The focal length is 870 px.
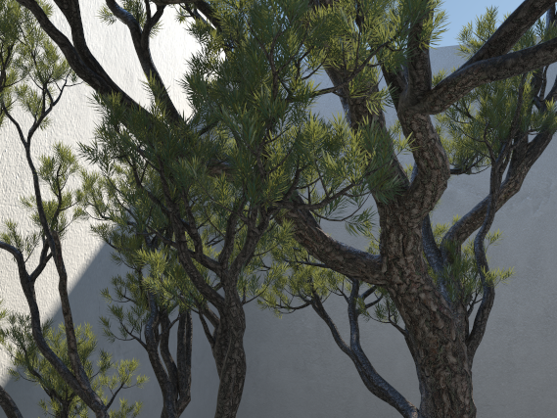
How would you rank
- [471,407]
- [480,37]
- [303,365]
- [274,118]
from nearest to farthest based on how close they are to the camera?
[274,118]
[471,407]
[480,37]
[303,365]

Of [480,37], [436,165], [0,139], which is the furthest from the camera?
[0,139]

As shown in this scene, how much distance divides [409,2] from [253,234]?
1.42 ft

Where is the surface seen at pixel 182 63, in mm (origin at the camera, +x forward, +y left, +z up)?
(4837, 528, 791)

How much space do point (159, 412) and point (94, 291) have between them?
89cm

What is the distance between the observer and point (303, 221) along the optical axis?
202 centimetres

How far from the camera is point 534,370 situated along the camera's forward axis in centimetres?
463

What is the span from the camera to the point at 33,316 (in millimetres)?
2293

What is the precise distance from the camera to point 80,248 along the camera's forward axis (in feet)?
12.2

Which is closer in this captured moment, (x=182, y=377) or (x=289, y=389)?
(x=182, y=377)

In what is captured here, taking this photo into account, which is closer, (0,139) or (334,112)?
(0,139)

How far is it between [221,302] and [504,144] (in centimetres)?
95

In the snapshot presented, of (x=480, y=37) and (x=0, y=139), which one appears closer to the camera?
(x=480, y=37)

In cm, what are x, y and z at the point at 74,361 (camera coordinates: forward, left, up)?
(222, 53, -40)

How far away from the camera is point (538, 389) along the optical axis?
4608 mm

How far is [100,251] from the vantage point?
153 inches

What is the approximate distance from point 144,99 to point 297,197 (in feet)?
8.19

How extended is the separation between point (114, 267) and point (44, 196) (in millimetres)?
623

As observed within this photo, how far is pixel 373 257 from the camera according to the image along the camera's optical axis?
2.03 metres

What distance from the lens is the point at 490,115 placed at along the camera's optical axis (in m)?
2.24

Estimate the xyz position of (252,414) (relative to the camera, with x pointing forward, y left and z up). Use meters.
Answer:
(5.10, 0.16, -1.23)

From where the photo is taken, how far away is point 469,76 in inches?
54.5

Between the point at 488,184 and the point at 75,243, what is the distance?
2.34 meters
